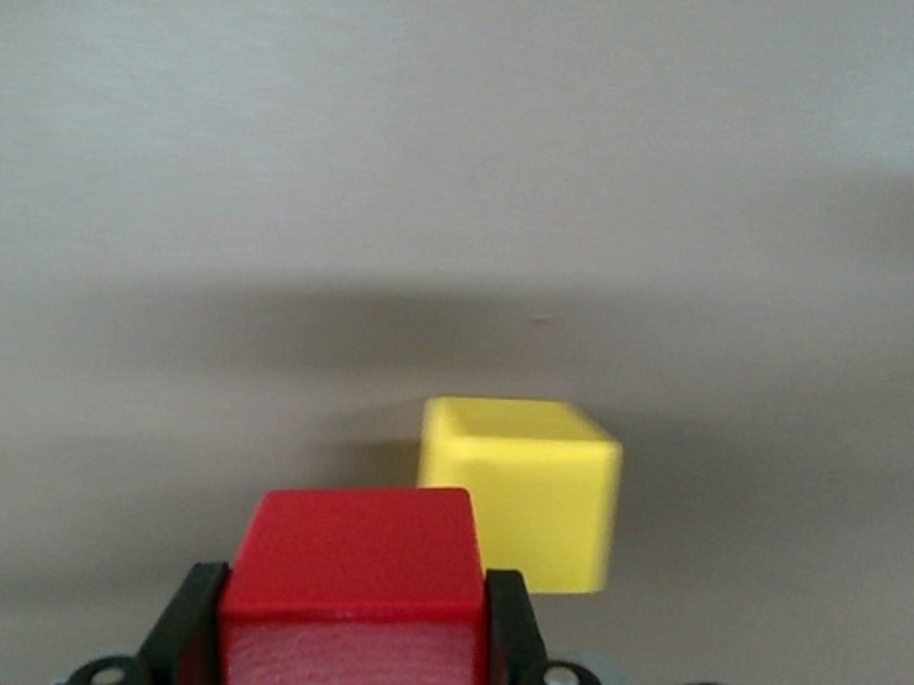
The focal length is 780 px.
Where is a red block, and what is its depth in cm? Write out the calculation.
Pixel: (350, 607)
Opposite edges: (221, 637), (485, 637)
Apparent span = 485 - 221 = 264 px
Real span ~ 4.7 cm
Depth = focal length * real span / apparent span = 780 * 4.7 / 264 = 13.9 cm
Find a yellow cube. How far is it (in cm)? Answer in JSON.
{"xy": [539, 467], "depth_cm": 22.1}
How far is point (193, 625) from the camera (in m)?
0.133
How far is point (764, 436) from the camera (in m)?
0.287
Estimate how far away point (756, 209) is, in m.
0.272
